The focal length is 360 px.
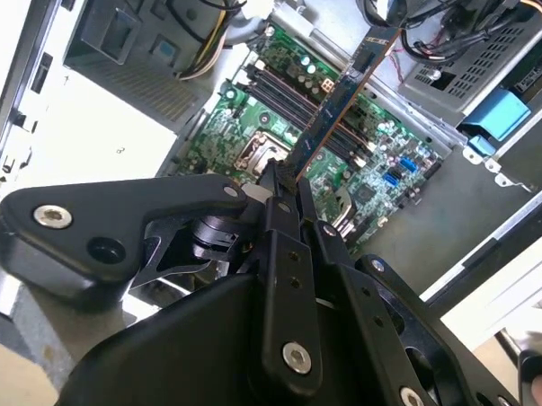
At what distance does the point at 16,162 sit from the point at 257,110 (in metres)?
0.22

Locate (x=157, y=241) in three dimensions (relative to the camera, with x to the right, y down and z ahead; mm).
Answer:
(-29, 10, 92)

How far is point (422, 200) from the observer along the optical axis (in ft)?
1.31

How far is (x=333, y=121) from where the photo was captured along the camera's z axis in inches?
6.03

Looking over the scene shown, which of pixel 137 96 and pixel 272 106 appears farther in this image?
pixel 272 106

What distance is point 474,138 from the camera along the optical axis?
9.60 inches

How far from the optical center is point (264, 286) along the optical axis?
79 mm

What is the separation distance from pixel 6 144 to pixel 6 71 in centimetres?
5.2

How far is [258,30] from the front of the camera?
0.35 meters

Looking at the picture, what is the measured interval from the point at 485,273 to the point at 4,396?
247.1 centimetres

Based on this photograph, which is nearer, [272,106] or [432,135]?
[272,106]

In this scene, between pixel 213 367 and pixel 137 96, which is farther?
pixel 137 96

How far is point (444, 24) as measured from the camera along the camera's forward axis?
1.108 ft

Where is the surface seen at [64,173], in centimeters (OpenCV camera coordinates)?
(-15.1, -2.1, 26.0)

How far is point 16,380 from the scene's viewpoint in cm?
183.8

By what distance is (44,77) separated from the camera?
21.9 centimetres

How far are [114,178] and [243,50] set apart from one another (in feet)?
0.60

